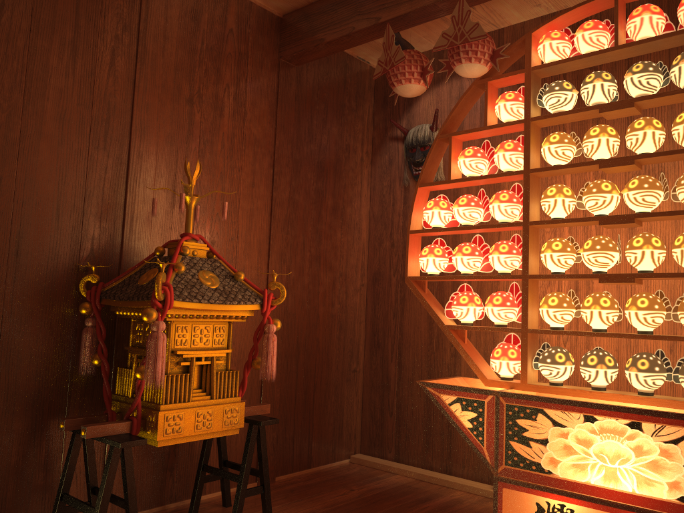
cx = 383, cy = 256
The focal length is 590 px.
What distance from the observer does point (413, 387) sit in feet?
11.4

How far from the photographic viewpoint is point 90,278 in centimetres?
237

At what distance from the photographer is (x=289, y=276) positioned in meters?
3.27

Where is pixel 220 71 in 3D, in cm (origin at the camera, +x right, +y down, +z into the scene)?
(-82, -93, 295)

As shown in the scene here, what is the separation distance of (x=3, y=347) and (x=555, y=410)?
2.04 metres

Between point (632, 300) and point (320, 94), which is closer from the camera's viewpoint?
point (632, 300)

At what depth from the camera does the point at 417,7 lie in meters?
2.68

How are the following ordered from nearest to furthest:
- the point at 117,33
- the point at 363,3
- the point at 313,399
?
the point at 117,33
the point at 363,3
the point at 313,399

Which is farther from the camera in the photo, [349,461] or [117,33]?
[349,461]

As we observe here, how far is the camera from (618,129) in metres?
2.87

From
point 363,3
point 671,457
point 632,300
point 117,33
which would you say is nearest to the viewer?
point 671,457

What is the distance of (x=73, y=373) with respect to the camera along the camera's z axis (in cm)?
236

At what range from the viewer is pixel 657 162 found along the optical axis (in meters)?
2.22

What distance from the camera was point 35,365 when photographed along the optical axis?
2.25 meters

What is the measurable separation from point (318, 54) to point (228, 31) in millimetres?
481

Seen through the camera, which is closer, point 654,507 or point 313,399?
point 654,507

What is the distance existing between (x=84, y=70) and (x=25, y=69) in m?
0.23

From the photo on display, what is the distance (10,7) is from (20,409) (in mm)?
1510

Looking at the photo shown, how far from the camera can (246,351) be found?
3.03 m

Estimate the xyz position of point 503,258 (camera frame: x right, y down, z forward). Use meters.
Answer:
(0.50, 0.01, 2.48)

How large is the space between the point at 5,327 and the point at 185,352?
2.17ft

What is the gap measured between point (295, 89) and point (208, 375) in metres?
1.75

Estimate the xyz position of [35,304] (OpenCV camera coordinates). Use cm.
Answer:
(-133, 19, 226)
